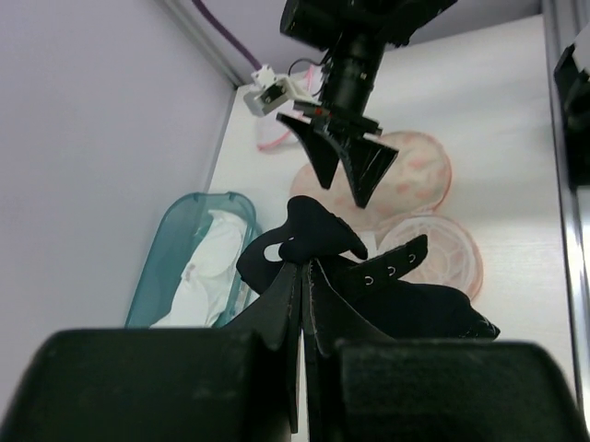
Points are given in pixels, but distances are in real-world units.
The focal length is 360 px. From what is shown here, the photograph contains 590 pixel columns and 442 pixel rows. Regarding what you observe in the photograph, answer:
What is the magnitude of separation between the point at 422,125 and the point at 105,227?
631mm

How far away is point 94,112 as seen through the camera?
0.66 meters

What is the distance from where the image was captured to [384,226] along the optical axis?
623 millimetres

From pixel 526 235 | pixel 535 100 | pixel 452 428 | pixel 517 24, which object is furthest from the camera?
pixel 517 24

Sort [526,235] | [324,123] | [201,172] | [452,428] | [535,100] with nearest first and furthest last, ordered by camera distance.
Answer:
1. [452,428]
2. [324,123]
3. [526,235]
4. [535,100]
5. [201,172]

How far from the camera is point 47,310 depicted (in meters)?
0.58

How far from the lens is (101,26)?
675mm

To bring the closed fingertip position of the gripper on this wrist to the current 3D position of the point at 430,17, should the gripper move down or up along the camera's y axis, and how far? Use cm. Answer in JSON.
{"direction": "up", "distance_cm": 21.9}

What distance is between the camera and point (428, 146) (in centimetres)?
65.6

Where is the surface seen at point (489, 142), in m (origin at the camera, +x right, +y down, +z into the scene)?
(0.323, -0.135, 0.609)

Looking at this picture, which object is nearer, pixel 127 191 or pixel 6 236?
pixel 6 236

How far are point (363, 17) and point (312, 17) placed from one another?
0.172 ft

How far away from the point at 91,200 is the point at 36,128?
144 mm

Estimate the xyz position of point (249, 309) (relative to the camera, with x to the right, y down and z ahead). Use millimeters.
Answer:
(-13, 22, 91)

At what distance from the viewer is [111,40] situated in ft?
2.27

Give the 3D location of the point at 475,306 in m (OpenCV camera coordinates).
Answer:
(0.257, 0.124, 0.524)

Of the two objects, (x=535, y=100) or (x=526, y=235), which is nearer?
(x=526, y=235)

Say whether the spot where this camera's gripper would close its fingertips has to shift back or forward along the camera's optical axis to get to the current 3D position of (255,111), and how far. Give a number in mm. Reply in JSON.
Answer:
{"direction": "forward", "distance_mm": 250}

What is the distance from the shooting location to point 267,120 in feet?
2.87

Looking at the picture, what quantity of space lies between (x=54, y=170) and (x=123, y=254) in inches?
7.77

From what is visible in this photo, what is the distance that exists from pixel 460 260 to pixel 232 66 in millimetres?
775

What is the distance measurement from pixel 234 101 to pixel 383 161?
0.69 meters

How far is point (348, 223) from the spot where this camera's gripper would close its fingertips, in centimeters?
52.8

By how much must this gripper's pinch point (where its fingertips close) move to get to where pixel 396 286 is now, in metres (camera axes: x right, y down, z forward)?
(0.056, 0.019, 0.062)

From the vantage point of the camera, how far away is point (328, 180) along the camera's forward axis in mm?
510

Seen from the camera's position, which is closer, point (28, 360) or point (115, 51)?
point (28, 360)

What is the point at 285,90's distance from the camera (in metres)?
0.38
